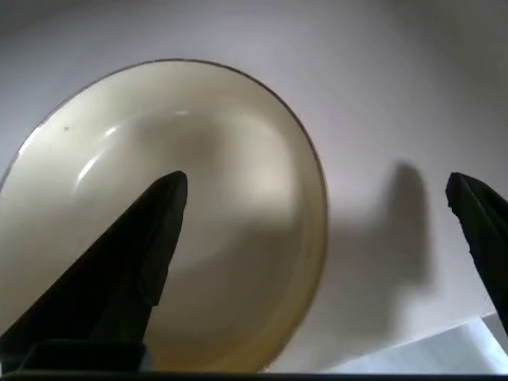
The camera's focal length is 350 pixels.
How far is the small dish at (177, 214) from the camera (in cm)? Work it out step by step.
Real size ~ 14.5 cm
Endpoints: (3, 179), (327, 245)
Size in pixels = sqrt((327 - 3)**2 + (245 - 179)**2) = 331 px
Depth = focal length * real size / size in pixels = 350 * 14.5 / 331 = 15.3 cm
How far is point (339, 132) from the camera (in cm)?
16.0
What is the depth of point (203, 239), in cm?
16.0
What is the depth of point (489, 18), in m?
0.166
